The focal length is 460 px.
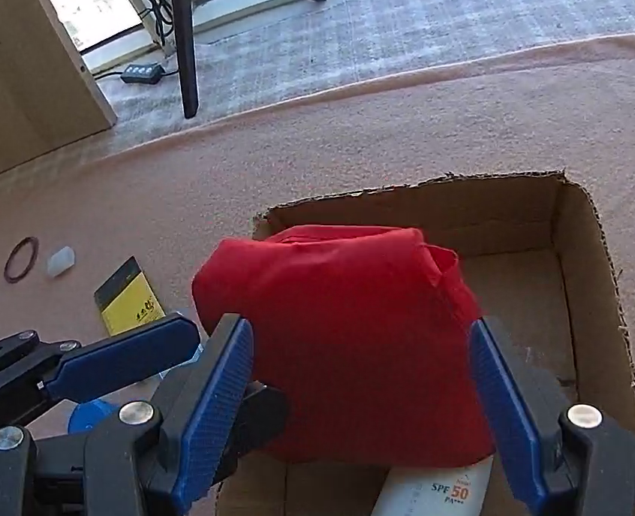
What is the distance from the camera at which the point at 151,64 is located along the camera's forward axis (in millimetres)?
490

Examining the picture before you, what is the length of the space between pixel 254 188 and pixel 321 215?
0.386ft

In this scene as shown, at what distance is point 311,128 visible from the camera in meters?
0.35

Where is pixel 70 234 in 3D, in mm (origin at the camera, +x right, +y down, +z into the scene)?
(-239, -16, 402)

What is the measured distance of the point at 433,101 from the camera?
328mm

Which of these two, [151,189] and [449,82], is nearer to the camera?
[449,82]

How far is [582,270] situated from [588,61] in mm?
207

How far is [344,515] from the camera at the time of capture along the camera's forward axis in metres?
0.22

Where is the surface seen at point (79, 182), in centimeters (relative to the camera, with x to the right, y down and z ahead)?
(-25.2, -7.2, 43.7)

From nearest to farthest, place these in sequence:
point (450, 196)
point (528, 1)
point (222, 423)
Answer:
1. point (222, 423)
2. point (450, 196)
3. point (528, 1)

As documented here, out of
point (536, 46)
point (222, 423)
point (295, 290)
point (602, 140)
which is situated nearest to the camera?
point (222, 423)

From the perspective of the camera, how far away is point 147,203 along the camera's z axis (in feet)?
1.25

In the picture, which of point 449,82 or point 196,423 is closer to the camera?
point 196,423

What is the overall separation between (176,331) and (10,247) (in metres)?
0.40

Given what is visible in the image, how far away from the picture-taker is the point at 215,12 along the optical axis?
1.605 ft

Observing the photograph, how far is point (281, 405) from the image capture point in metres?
0.13

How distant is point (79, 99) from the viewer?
438mm

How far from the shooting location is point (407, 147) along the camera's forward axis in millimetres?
317

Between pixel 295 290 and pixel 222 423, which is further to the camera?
pixel 295 290

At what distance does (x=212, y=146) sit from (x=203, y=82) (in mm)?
106

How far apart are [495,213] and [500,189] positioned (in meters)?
0.02

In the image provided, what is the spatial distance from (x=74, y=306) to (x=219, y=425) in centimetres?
32.1

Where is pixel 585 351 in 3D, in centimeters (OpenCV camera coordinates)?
(12.9, 4.9, 19.7)
